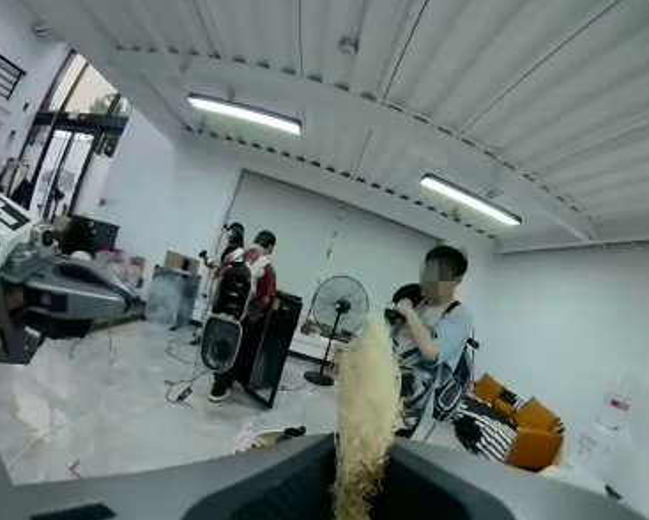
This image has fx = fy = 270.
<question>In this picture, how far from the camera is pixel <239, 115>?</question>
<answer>roughly 256 centimeters</answer>
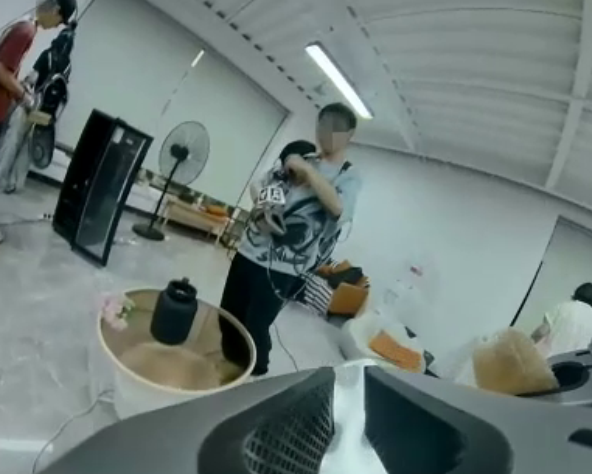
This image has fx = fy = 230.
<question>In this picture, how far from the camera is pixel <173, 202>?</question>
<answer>roughly 323 centimeters</answer>
